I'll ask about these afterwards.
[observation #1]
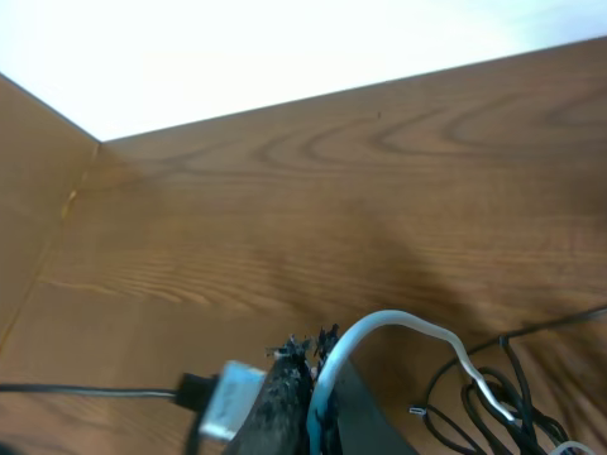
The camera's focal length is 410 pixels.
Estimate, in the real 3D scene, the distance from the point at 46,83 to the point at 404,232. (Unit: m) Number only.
0.78

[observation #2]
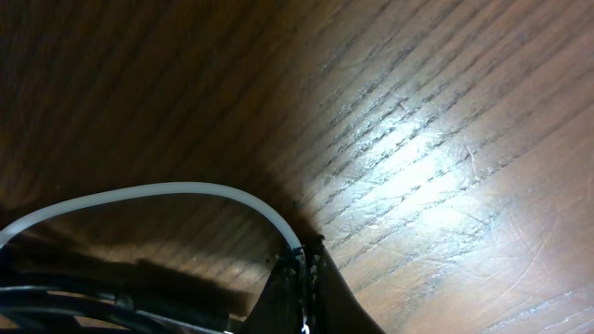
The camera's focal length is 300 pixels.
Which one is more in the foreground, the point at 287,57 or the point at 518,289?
point at 287,57

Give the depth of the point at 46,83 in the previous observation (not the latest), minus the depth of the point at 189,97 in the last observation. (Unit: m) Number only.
0.75

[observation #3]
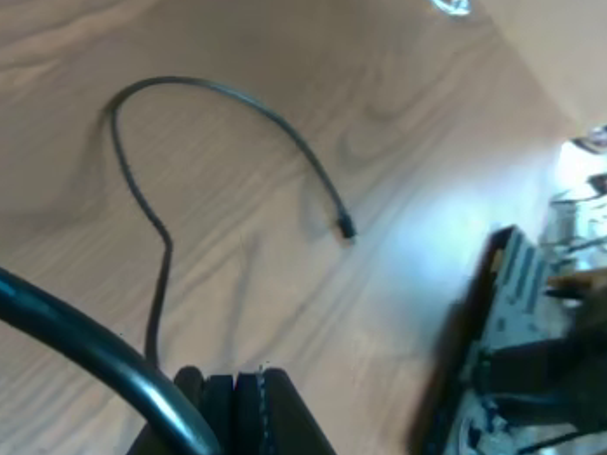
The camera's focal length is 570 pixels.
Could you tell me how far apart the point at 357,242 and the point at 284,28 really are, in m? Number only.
0.22

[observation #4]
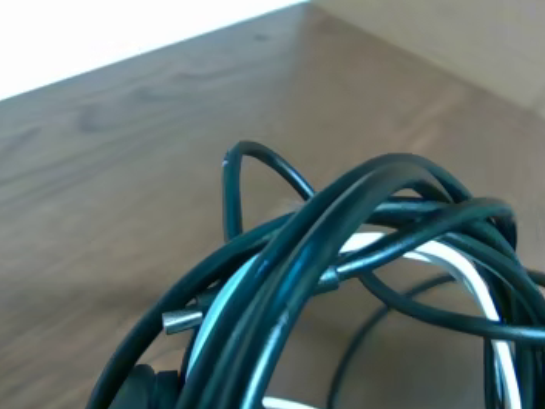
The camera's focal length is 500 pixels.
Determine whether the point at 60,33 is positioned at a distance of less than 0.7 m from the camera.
Yes

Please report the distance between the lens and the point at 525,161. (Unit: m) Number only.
0.70

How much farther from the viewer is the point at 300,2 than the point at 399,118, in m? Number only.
0.23

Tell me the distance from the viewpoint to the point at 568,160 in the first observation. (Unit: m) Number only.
0.42

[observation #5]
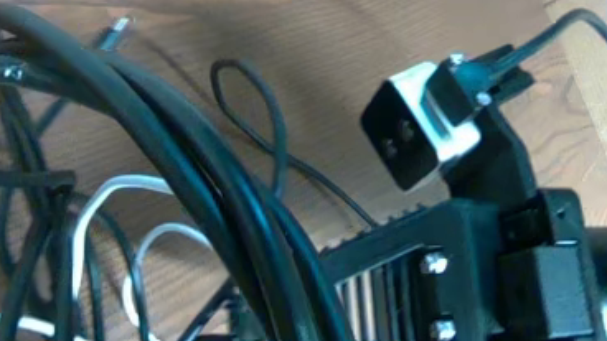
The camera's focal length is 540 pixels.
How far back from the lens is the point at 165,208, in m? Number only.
0.29

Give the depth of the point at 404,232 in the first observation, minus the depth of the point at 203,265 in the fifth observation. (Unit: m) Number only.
0.18

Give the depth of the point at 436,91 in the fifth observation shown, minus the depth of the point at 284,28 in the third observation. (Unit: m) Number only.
-0.33

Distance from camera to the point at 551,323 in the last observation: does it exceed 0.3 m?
No

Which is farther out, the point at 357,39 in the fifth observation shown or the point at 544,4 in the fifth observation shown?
point at 544,4 in the fifth observation shown

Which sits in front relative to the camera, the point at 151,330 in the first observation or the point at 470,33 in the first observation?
point at 470,33 in the first observation

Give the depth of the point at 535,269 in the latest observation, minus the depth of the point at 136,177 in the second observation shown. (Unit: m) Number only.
0.07

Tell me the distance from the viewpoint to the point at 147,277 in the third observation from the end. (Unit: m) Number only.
0.35

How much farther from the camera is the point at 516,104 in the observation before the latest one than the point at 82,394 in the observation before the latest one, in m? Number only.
0.53

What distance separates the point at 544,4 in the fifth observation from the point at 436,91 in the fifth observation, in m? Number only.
0.74

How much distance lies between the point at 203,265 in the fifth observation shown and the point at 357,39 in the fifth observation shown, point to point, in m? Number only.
0.25

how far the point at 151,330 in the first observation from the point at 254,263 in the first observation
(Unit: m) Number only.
0.20

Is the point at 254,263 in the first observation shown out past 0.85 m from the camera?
No

